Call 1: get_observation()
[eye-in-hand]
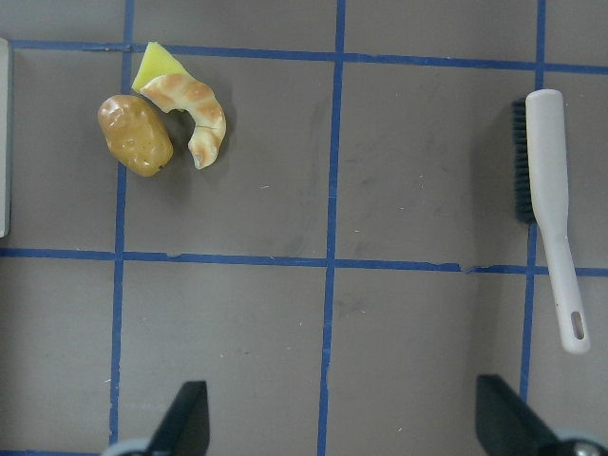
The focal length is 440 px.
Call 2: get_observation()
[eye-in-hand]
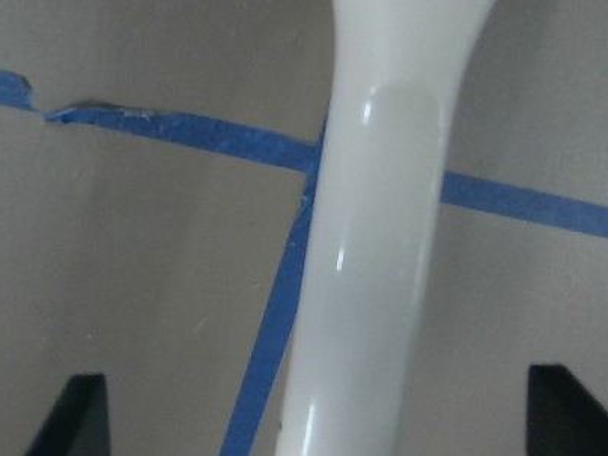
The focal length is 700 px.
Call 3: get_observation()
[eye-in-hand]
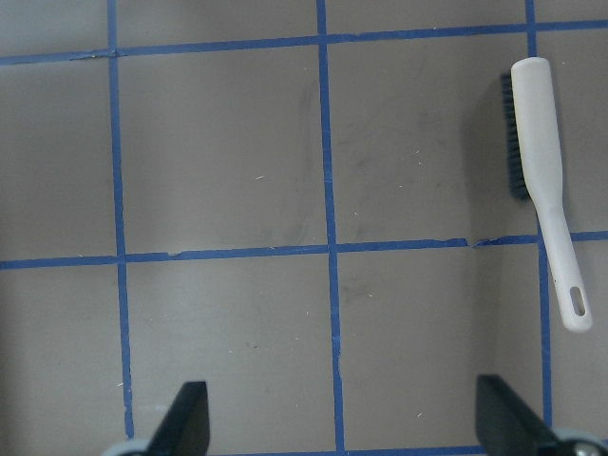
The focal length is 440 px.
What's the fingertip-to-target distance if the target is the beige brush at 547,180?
38.5 cm.
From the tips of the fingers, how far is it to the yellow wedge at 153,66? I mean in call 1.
42.0 cm.
